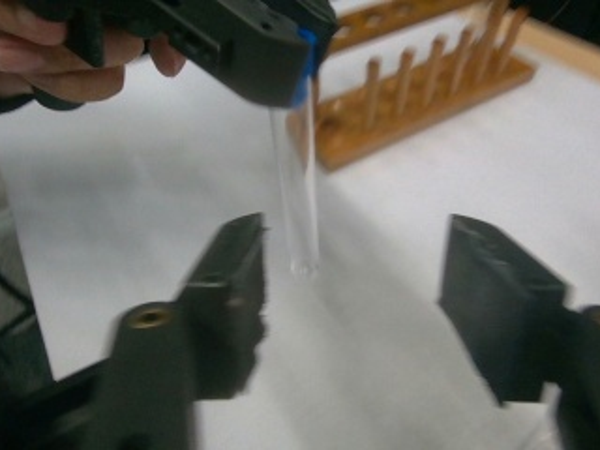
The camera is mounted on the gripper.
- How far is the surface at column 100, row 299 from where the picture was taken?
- about 25.6 cm
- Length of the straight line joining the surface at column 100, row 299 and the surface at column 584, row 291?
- about 29.7 cm
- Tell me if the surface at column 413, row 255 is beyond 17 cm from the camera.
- yes
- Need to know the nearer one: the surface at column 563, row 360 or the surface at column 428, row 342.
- the surface at column 563, row 360
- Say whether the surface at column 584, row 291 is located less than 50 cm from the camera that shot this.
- yes
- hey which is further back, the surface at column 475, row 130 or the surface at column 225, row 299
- the surface at column 475, row 130
